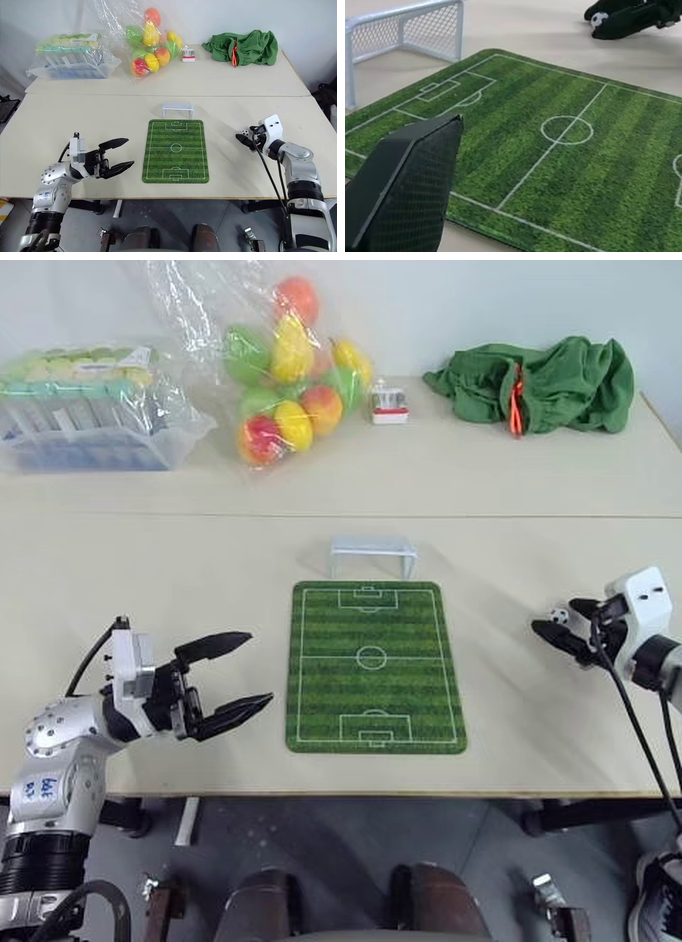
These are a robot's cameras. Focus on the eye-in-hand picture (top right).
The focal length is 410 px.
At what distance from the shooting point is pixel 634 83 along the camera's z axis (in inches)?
13.00

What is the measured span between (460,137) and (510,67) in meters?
0.245

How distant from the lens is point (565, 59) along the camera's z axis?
37.0cm

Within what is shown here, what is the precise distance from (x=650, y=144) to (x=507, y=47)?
0.620 feet

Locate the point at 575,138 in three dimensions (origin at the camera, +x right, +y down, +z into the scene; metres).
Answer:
(0.038, 0.007, 0.248)

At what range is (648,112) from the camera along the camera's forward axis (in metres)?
0.281

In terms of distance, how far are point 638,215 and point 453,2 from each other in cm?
20.9

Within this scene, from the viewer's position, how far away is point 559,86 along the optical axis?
1.035ft

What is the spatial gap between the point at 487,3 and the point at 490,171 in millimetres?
367

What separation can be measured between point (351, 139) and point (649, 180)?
0.163 meters

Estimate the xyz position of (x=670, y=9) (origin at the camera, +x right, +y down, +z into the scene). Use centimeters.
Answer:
(16.3, -12.2, 40.3)

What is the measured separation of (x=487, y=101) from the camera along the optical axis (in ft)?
0.934

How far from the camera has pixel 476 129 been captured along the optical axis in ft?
0.823

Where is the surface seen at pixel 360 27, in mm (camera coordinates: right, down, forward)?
(-88, -58, 248)

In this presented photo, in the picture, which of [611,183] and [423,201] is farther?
[611,183]

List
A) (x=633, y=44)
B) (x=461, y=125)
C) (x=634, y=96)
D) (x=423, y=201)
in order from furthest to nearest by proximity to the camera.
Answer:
1. (x=633, y=44)
2. (x=634, y=96)
3. (x=461, y=125)
4. (x=423, y=201)

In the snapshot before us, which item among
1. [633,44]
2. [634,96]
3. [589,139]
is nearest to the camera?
[589,139]

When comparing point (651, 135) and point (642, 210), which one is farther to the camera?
point (651, 135)

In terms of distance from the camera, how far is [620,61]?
0.374 meters

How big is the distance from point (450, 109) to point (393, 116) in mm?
34

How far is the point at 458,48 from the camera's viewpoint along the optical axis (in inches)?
13.49

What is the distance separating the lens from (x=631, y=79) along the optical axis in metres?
0.337

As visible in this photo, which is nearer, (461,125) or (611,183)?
(461,125)
